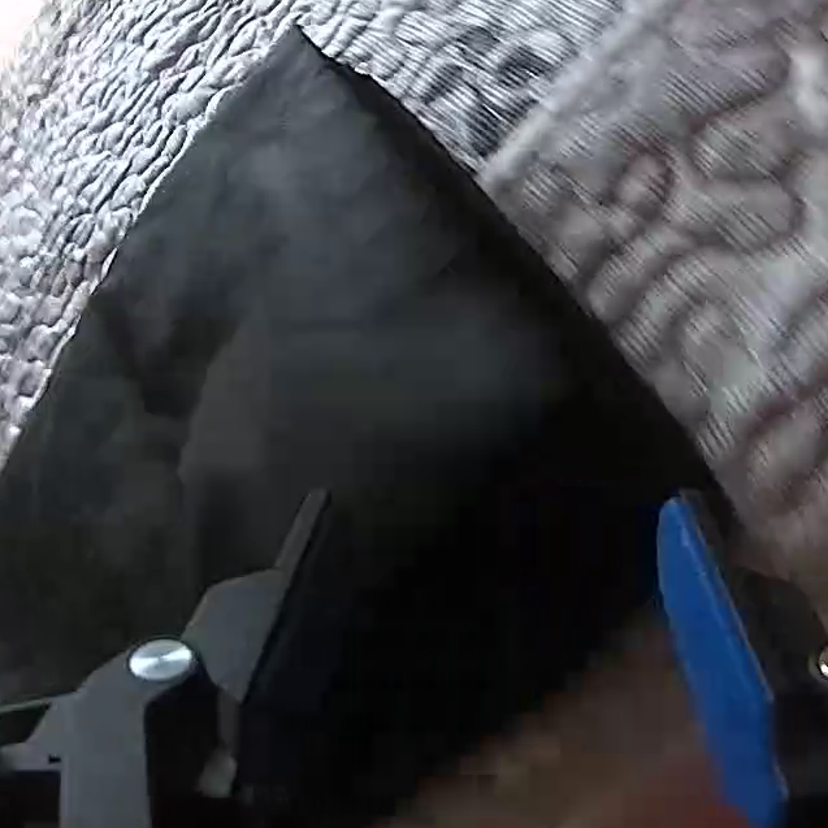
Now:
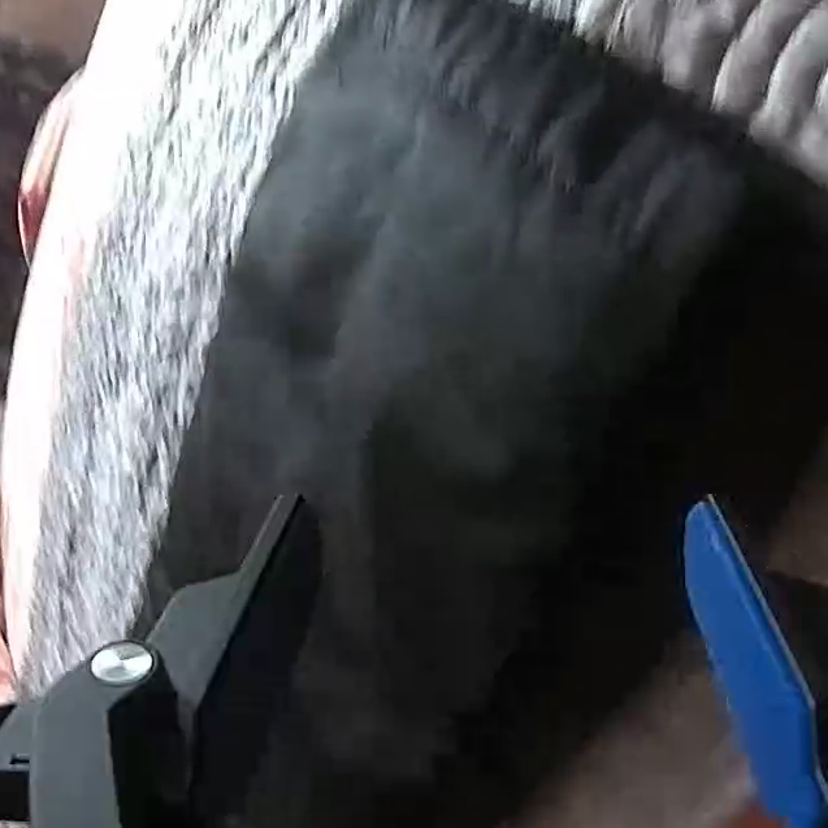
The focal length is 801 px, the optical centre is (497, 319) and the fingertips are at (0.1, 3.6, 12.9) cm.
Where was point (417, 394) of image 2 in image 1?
[261, 488]
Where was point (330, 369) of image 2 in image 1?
[180, 432]
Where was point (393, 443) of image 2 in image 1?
[231, 525]
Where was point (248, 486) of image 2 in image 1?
[82, 509]
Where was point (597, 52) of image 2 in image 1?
[496, 214]
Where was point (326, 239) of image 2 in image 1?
[196, 306]
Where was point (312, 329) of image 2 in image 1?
[167, 390]
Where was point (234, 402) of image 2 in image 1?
[78, 425]
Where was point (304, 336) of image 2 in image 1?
[159, 393]
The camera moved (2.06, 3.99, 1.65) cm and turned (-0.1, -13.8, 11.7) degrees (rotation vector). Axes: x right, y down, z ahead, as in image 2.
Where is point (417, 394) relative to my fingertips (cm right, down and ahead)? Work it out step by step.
Same point in image 1: (261, 488)
Lens distortion: too large to triangulate
Estimated depth ~ 21.1 cm
Right of the camera = (x - centre x) * depth / focal length = (417 - 497) * 21.1 / 801 = -2.1 cm
Down from the camera = (y - centre y) * depth / focal length = (394 - 319) * 21.1 / 801 = 2.0 cm
Offset = (right, down, depth) - fingertips = (-2.1, 2.0, 21.1) - (0.1, 3.6, 12.9) = (-2.2, -1.6, 8.2) cm
Between the fingers? no
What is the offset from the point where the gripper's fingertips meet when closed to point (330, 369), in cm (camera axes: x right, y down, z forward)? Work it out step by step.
Same point in image 1: (180, 432)
Lens distortion: too large to triangulate
Estimated depth ~ 24.1 cm
Right of the camera = (x - centre x) * depth / focal length = (330 - 497) * 24.1 / 801 = -5.0 cm
Down from the camera = (y - centre y) * depth / focal length = (369 - 319) * 24.1 / 801 = 1.5 cm
Offset = (right, down, depth) - fingertips = (-5.0, 1.5, 24.1) - (0.1, 3.6, 12.9) = (-5.1, -2.1, 11.2) cm
Between the fingers? no
